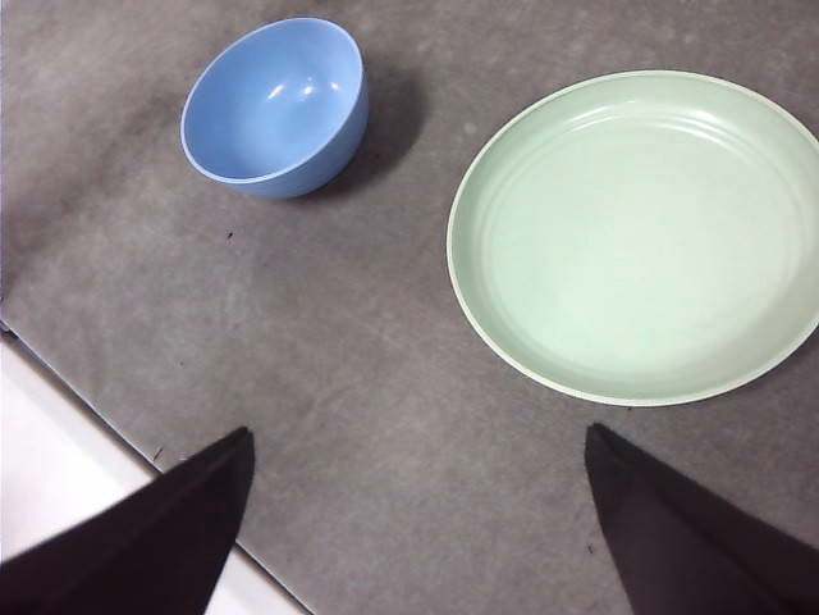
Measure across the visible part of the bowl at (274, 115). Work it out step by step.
True size ≈ 13.1 cm
Edges: (184, 107), (367, 107)
Size in the image = 367 − 184 = 183 px
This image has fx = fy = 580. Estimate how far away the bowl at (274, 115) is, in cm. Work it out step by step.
Depth = focal length × true size ÷ size in the image = 580 × 13.1 ÷ 183 = 41.5 cm
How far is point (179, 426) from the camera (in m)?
0.376
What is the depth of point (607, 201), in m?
0.340
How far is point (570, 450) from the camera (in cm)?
30.0
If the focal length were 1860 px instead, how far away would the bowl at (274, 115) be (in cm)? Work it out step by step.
Depth = focal length × true size ÷ size in the image = 1860 × 13.1 ÷ 183 = 133.1 cm
